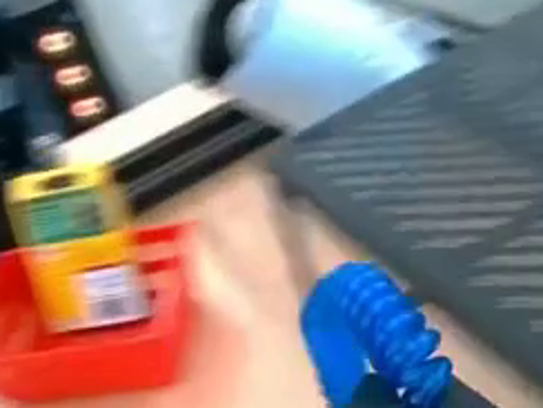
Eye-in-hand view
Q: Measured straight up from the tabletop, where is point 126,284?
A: About 3.0cm
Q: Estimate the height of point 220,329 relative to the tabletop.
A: About 0.0cm
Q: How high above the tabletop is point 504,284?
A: About 15.4cm
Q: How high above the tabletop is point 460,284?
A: About 15.4cm
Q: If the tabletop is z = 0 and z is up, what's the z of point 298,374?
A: About 0.0cm
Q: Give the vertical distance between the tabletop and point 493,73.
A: About 15.2cm
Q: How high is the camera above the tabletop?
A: About 34.8cm
